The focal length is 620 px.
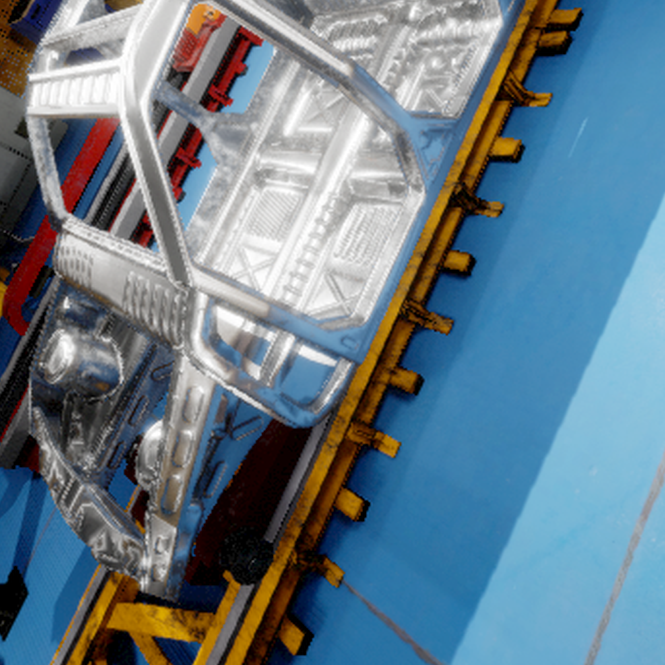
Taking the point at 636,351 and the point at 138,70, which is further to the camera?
the point at 636,351

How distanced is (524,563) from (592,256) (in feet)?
4.27

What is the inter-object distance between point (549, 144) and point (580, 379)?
123 cm

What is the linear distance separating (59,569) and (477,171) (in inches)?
160

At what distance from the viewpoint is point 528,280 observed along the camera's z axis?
284 centimetres

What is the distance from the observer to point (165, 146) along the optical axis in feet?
17.5

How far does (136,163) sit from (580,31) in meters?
2.43

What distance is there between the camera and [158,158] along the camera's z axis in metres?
2.07

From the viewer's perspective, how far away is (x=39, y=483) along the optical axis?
545 cm

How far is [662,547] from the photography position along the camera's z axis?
2.15 metres

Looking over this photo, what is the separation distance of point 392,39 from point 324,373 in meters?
2.02

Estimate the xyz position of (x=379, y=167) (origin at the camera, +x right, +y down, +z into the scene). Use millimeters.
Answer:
(252, -883, 3203)

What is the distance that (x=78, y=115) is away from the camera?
7.99ft

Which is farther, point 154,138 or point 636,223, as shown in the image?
point 636,223

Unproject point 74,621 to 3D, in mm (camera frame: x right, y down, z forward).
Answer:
(-1528, 1699, 3926)

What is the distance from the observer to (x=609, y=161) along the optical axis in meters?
2.75

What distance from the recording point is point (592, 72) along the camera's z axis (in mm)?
2971

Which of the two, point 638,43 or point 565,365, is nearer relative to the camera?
point 565,365

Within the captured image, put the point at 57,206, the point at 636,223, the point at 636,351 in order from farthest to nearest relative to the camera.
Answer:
the point at 57,206
the point at 636,223
the point at 636,351

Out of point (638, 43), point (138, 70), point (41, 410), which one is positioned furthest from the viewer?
point (41, 410)

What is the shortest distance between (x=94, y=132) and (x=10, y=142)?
3.25 metres

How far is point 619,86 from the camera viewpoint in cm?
284

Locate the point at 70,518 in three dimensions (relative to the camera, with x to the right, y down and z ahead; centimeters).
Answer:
(-118, 83, 296)
